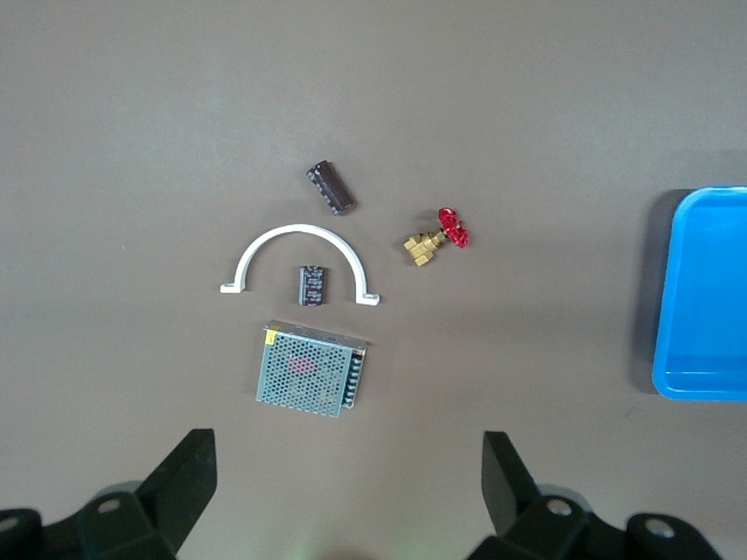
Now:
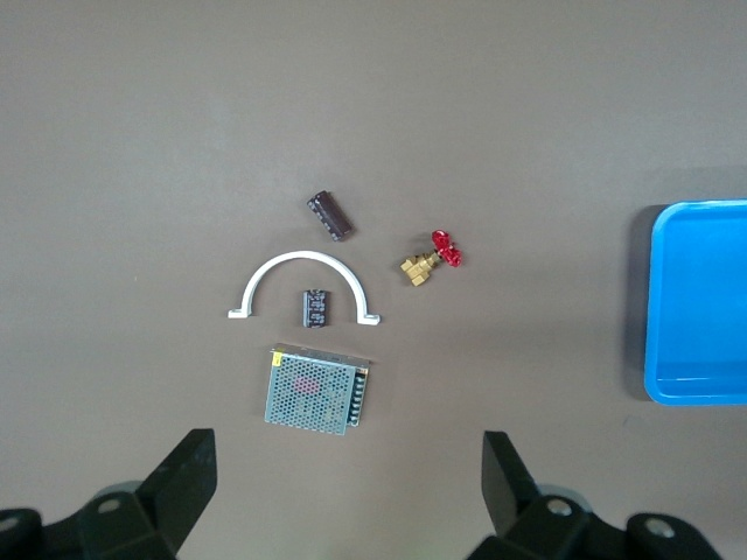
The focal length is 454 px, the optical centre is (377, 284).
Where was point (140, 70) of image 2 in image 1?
[128, 19]
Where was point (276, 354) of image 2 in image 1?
[269, 331]
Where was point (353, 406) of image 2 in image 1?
[348, 388]
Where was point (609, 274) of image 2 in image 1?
[624, 261]
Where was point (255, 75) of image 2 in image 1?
[253, 30]
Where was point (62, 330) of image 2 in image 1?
[46, 299]
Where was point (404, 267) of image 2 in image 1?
[407, 246]
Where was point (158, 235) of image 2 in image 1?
[147, 201]
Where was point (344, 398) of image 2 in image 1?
[340, 379]
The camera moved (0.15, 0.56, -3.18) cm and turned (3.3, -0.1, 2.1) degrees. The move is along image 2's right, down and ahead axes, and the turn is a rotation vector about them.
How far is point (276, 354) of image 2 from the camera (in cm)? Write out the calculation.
Match in image 1: (269, 331)
Lens distortion: small
With the camera's turn undone = (269, 331) rotated by (-3.3, 0.1, -2.1) degrees = (271, 362)
Shift in y = 362 - 354 = 8 px, too small to triangulate
Estimated depth ≈ 58.8 cm
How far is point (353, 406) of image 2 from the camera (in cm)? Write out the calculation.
Match in image 1: (348, 388)
Lens distortion: small
With the camera's turn undone = (348, 388) rotated by (-3.3, 0.1, -2.1) degrees = (353, 417)
Shift in y = 417 - 406 = 11 px
Pixels from centre = 417 - 284 = 133 px
Depth = (focal length * move down - pixels from centre * move ahead) / shift = (454 * 0.56 - 133 * (-3.18)) / 11 = (254.24 - (-422.94)) / 11 = 677.18 / 11 = 61.6 cm
